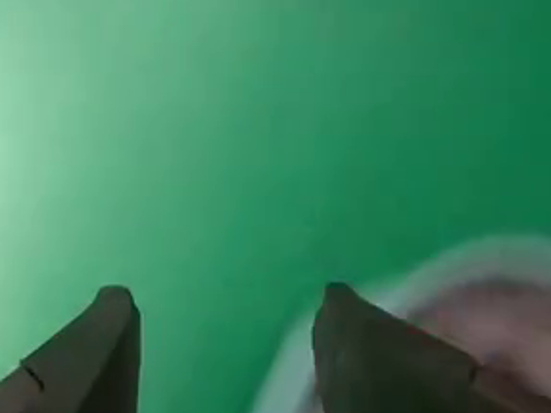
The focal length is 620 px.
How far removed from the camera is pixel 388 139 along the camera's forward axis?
31.9 cm

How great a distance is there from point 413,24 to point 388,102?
4.4 centimetres

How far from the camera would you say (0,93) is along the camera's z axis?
0.259 metres

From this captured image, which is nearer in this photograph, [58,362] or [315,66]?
[58,362]

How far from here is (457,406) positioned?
0.068m

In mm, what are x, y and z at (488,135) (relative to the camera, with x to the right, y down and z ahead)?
(105, -36, 337)

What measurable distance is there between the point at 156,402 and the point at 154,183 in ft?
0.321

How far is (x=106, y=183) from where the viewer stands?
271 millimetres

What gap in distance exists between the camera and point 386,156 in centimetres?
31.7

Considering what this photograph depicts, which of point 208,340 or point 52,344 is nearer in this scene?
point 52,344

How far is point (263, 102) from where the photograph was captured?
0.983ft

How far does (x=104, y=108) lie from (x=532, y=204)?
0.723ft

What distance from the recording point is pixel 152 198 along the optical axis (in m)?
0.278

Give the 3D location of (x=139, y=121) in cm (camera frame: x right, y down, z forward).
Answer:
(-6.3, -3.9, 27.9)

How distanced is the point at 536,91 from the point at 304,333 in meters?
0.177

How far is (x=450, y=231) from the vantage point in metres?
0.325

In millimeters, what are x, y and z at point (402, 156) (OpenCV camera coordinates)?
(60, -24, 320)

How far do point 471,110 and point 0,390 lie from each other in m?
0.307

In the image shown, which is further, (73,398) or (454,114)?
(454,114)

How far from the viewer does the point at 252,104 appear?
0.976ft

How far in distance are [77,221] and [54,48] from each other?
0.079m
